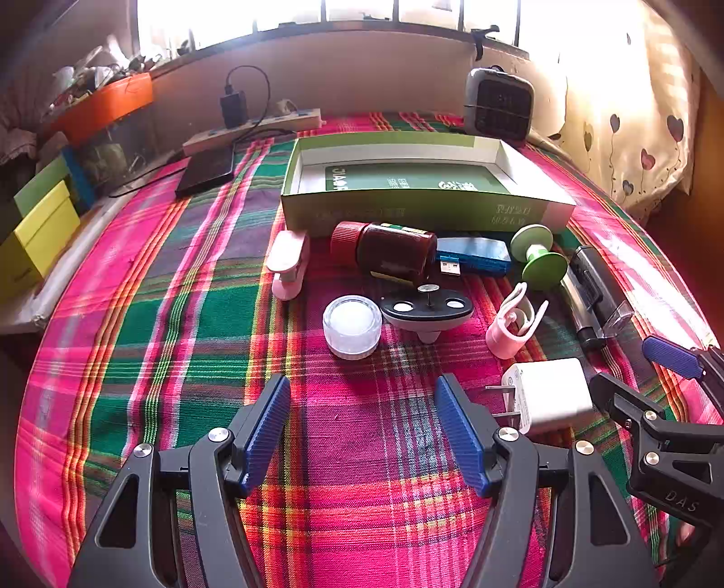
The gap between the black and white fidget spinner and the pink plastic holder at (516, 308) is 0.012 m.
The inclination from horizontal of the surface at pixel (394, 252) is 46°.
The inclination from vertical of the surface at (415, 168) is 89°.
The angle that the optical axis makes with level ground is 49°.
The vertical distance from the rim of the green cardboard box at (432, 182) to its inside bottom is 0.033 m.
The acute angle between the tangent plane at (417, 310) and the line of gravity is 67°.
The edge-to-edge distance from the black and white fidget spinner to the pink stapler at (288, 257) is 0.046 m.
